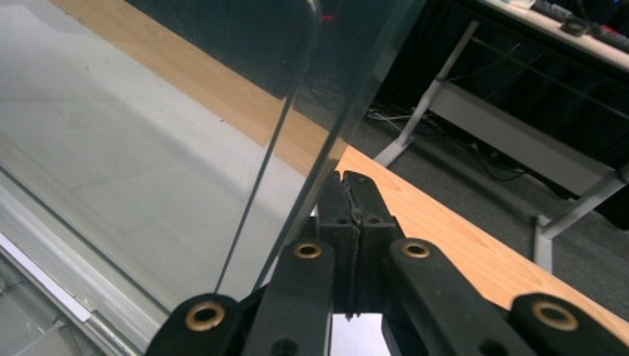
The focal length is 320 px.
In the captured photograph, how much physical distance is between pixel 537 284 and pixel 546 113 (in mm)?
1522

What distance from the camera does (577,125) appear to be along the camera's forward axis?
1365 millimetres

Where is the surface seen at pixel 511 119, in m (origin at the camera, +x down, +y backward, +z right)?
(-0.244, -1.339, 0.824)

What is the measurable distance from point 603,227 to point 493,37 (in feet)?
3.783

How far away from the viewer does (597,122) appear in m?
1.294

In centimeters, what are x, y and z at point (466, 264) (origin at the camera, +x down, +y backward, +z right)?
(7.1, -26.3, 12.5)

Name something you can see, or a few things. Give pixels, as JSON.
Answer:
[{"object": "clear lid panel", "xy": [147, 171]}]

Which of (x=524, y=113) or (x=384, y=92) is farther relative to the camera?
(x=384, y=92)

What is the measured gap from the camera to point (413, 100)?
1769mm

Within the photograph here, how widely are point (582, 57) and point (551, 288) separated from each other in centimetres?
67.8

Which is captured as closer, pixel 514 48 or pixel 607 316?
pixel 607 316

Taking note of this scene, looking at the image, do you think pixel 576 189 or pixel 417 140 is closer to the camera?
pixel 576 189

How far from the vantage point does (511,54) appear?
1349 millimetres

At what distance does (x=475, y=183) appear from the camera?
156.6cm

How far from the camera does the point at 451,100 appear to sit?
138.7 centimetres

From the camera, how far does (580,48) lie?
713 millimetres

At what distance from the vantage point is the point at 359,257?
80 mm
